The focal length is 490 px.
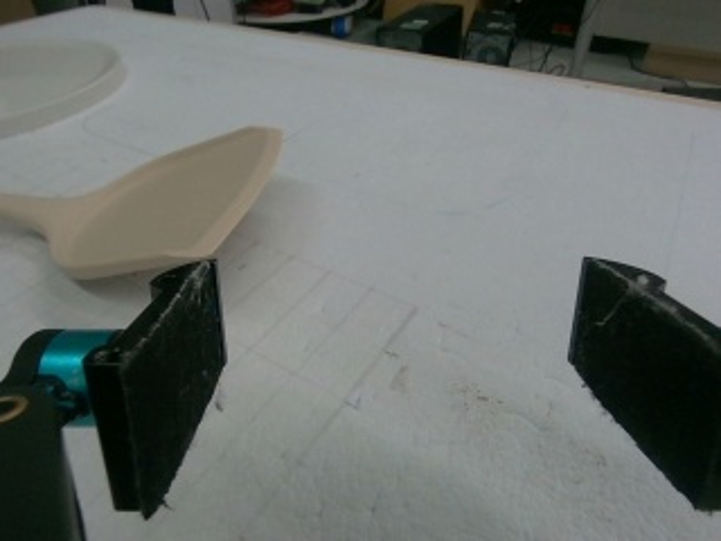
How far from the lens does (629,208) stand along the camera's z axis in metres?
0.227

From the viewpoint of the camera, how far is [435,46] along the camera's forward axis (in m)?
1.647

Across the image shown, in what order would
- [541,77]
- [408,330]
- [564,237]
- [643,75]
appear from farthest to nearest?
[643,75] → [541,77] → [564,237] → [408,330]

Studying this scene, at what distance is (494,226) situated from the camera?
0.717 feet

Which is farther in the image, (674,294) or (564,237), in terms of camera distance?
(564,237)

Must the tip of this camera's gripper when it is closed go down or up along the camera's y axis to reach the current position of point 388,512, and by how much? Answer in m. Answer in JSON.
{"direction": "down", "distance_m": 0.053}

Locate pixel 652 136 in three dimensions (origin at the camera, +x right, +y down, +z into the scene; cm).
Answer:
(16.8, -7.7, 28.4)

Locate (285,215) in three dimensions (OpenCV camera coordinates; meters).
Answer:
(-0.035, -0.026, 0.227)

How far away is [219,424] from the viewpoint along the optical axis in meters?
0.143

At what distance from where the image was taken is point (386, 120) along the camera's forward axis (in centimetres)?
30.7

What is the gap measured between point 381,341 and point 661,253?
12.5 cm

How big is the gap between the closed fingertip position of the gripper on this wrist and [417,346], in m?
0.057

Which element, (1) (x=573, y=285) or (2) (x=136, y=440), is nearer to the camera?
(2) (x=136, y=440)

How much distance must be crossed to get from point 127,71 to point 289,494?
394 millimetres

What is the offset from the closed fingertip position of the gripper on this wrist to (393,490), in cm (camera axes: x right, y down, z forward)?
(0.3, 4.9, 1.5)

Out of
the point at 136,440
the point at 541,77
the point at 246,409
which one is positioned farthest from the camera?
the point at 541,77

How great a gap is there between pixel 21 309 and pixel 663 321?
20.4 centimetres

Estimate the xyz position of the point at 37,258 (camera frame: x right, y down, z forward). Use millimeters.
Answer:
(-139, -5, 204)

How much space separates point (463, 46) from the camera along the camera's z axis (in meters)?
1.707

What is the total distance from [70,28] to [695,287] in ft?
2.009

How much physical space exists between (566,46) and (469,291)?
8.987ft

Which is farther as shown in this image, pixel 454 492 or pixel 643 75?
pixel 643 75

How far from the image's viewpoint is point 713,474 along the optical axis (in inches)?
2.66

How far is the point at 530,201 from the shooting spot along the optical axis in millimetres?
233

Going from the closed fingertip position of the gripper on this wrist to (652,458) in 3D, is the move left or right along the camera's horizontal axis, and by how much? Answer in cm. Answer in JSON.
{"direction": "right", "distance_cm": 4.1}

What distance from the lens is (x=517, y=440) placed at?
139mm

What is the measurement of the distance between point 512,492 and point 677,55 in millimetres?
2546
